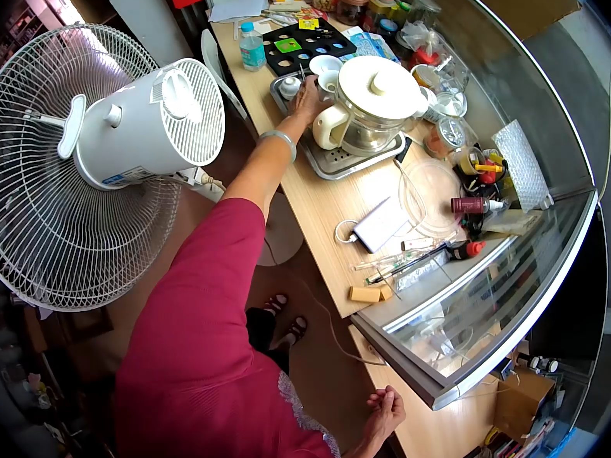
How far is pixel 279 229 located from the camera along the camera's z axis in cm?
121.9

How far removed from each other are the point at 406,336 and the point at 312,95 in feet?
1.73

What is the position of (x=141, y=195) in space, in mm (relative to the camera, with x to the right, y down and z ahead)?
(-255, -51, 303)

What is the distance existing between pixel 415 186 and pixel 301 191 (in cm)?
27.7

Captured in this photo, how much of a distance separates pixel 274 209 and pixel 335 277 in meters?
0.78

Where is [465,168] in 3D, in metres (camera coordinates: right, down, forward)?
(0.417, -0.156, 0.501)

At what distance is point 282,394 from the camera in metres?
0.22

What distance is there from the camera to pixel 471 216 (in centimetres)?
50.9

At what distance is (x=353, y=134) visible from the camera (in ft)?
1.49

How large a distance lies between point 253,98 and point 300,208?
12.75 inches

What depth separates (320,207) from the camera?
51.7 cm

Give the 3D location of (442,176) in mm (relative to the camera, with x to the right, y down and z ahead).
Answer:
(360, -135, 539)

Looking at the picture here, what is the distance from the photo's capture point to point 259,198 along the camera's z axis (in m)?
0.27

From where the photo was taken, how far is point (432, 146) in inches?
20.80

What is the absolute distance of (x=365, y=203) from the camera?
521 mm

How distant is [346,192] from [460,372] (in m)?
0.43

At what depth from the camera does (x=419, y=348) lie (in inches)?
20.37

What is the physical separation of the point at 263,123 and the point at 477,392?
1.03 meters
